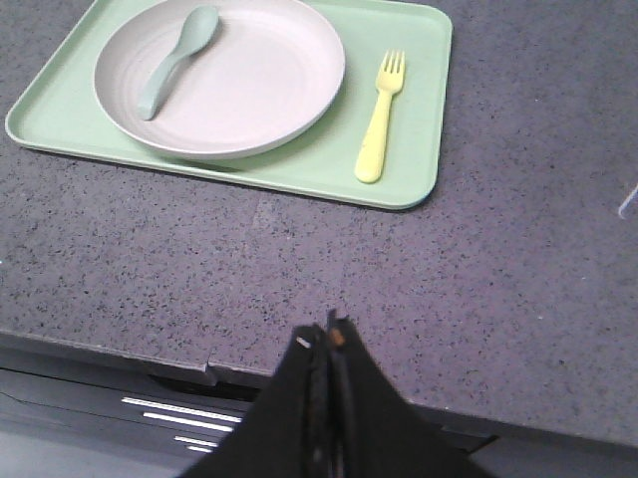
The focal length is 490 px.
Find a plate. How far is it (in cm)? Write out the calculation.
Position in the image: (266, 77)
Edges: (94, 80), (341, 80)
Span in the image = 341 - 94 = 247 px
Actual span ~ 21.7 cm
Depth = focal length * actual span / span in the image = 490 * 21.7 / 247 = 43.0 cm
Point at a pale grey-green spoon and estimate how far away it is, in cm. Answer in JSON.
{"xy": [200, 24], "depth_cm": 49.0}
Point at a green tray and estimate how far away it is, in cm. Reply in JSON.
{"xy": [56, 117], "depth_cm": 44.5}
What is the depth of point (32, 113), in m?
0.448
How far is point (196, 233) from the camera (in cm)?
38.2
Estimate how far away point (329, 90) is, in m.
0.435
